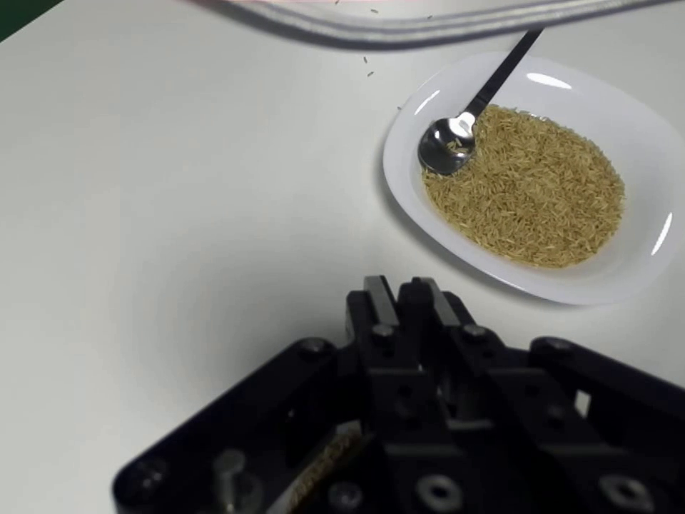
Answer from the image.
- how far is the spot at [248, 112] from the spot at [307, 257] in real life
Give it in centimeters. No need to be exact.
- 15 cm.
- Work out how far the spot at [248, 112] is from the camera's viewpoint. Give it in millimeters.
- 414 mm.
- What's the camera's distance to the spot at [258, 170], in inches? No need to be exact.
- 15 in.
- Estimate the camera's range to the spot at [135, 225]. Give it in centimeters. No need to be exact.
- 35 cm.
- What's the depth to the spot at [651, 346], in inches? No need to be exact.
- 14 in.
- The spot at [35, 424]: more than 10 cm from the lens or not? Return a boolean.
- True
